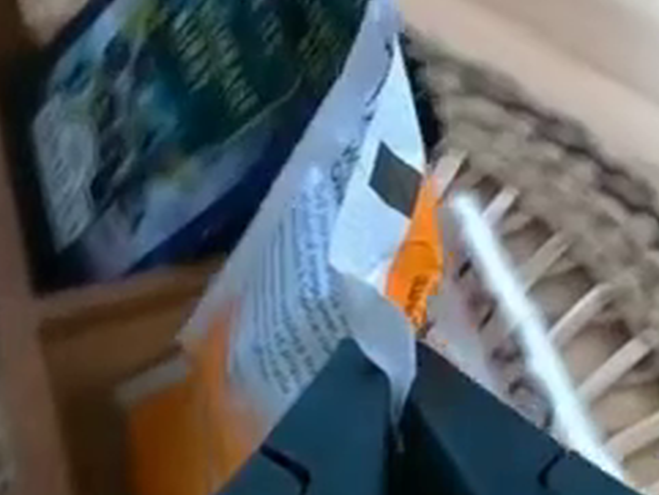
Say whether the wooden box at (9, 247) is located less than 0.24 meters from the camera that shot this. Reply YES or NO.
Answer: YES
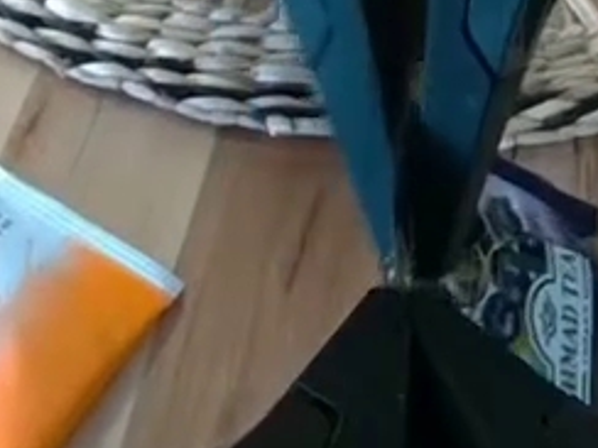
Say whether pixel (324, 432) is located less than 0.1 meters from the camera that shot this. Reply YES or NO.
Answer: YES
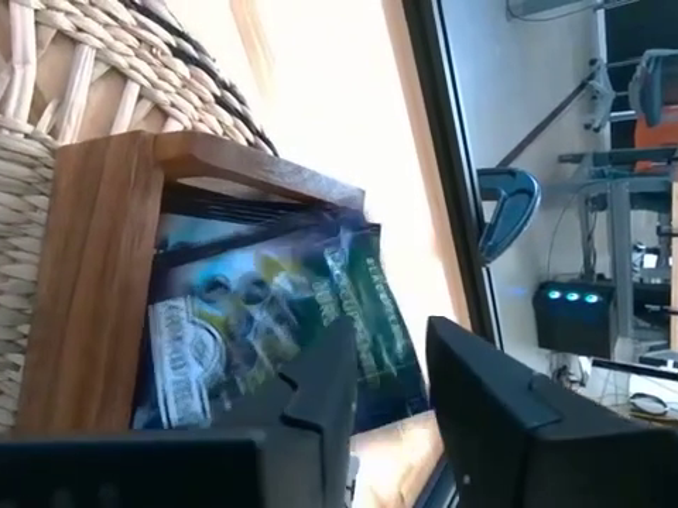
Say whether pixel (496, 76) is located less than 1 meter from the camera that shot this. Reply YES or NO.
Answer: NO
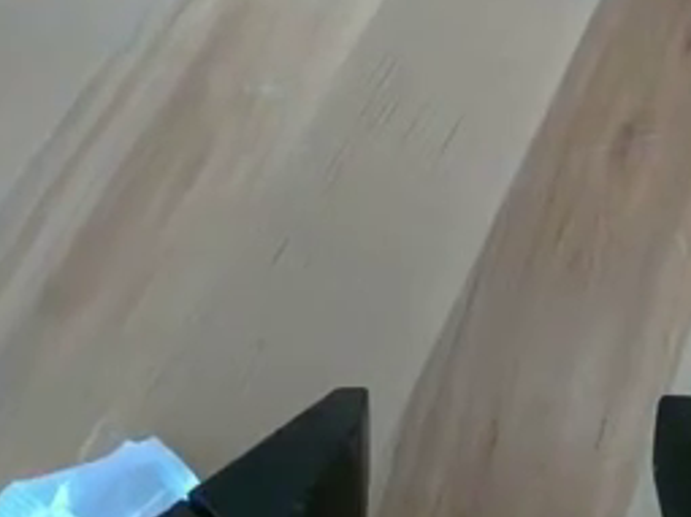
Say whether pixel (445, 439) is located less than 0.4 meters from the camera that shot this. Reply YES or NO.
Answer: YES
